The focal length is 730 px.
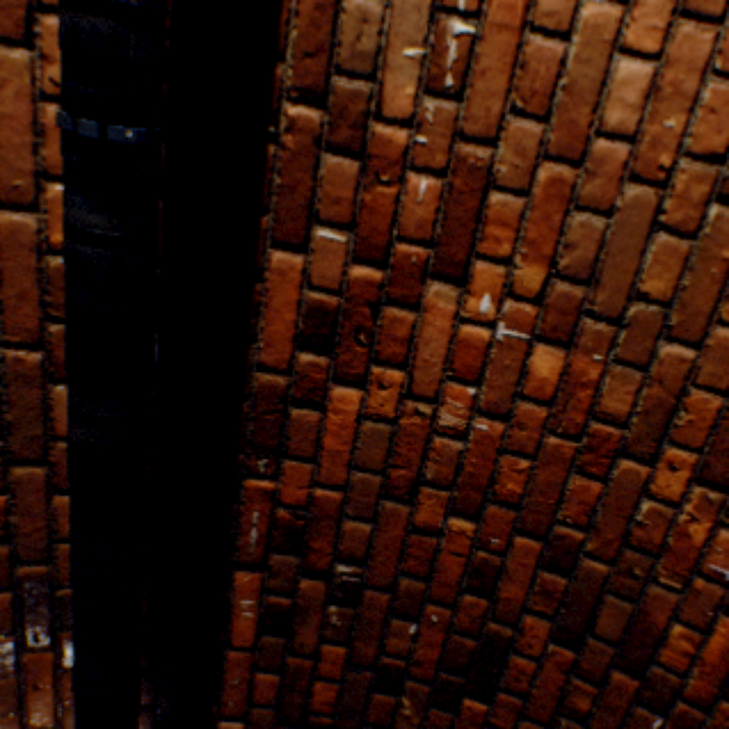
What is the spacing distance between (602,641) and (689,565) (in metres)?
0.35

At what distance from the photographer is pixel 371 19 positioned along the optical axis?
60.2 inches

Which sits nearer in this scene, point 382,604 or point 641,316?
point 641,316

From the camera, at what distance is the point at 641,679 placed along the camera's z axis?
190cm

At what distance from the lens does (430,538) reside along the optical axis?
1.99m

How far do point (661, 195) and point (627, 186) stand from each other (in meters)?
0.07

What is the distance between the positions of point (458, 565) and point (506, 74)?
1.25 metres

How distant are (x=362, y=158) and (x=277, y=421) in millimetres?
688

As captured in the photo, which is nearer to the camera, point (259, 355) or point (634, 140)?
point (634, 140)

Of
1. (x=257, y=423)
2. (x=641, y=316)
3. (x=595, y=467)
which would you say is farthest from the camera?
(x=257, y=423)

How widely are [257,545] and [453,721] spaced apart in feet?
2.81

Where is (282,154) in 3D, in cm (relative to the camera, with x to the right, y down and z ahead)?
(-17, -45, 164)

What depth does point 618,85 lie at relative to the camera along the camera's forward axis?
1.49 metres

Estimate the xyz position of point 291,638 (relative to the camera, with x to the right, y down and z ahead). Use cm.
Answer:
(-21, 84, 220)

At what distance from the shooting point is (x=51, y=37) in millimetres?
1513

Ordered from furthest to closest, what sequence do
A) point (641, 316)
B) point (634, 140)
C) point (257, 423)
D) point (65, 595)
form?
point (65, 595)
point (257, 423)
point (641, 316)
point (634, 140)

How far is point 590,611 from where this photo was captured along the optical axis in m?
1.91

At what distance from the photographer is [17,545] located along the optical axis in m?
1.97

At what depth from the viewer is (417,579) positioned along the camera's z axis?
2.05 meters

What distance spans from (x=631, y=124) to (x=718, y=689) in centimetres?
143

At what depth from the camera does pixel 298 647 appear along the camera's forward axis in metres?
2.21

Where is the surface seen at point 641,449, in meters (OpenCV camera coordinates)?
(0.68, 0.21, 1.71)

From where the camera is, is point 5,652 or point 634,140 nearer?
point 634,140
